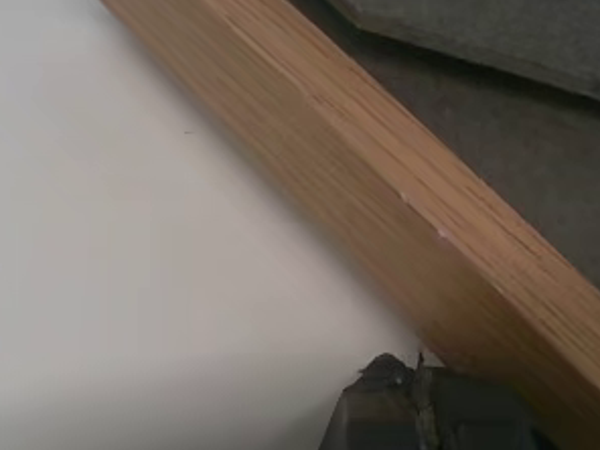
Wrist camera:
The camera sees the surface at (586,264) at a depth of 96 mm.
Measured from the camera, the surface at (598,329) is 84 mm away.
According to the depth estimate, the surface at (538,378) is 84 mm from the camera.
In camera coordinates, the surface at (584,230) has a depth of 99 mm.
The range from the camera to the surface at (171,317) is 104 mm.
